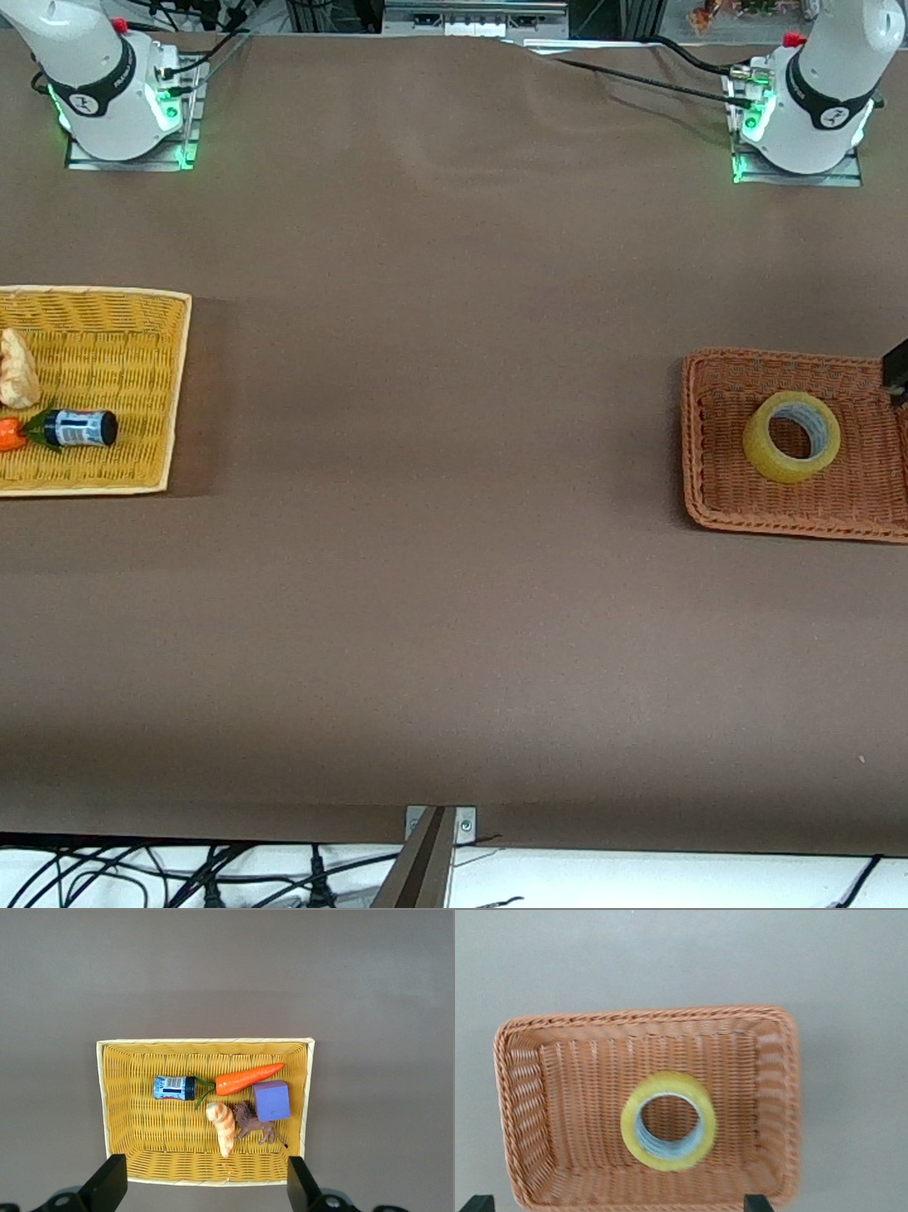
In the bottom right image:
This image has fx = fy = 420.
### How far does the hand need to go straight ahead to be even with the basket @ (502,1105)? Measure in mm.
324 mm

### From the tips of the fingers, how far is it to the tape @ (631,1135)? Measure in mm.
335 mm

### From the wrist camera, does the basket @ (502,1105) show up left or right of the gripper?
left

